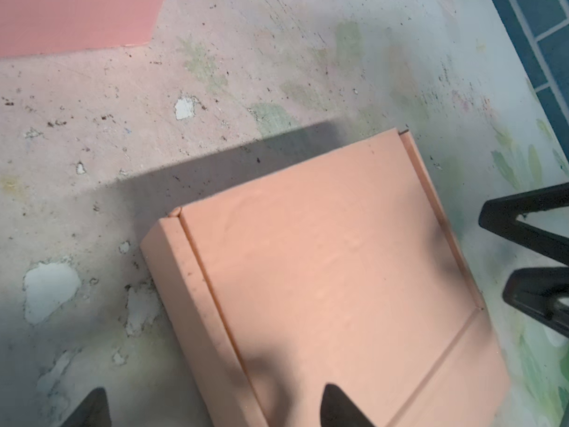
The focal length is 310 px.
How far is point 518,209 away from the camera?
20.6cm

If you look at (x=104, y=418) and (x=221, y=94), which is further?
(x=221, y=94)

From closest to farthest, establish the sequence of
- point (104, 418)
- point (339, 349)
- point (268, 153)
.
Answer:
point (104, 418) → point (339, 349) → point (268, 153)

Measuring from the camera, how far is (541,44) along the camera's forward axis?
57.4 centimetres

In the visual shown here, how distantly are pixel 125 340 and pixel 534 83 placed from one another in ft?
2.239

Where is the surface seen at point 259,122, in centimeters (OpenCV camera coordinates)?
(-1.7, -4.9, 18.8)

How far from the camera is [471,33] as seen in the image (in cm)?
44.5

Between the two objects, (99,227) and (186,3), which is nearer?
(99,227)

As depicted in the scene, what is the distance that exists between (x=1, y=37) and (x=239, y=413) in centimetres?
15.1

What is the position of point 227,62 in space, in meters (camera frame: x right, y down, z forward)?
(-0.035, -0.082, 0.184)

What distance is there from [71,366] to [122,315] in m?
0.024

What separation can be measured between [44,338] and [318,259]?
0.106 metres

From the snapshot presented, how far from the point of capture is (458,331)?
0.180 meters

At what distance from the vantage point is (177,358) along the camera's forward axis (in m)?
0.124

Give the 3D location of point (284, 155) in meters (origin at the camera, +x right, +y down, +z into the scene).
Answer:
(-0.003, -0.031, 0.194)

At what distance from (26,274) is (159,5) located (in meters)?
0.121

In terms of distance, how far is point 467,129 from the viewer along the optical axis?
365 millimetres

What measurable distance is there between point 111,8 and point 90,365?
0.134 meters

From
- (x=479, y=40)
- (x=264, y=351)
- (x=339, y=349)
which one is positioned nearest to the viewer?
(x=264, y=351)

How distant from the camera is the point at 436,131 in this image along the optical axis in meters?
0.321

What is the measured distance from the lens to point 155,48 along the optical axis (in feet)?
0.505

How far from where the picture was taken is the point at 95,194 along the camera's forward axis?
4.64 inches
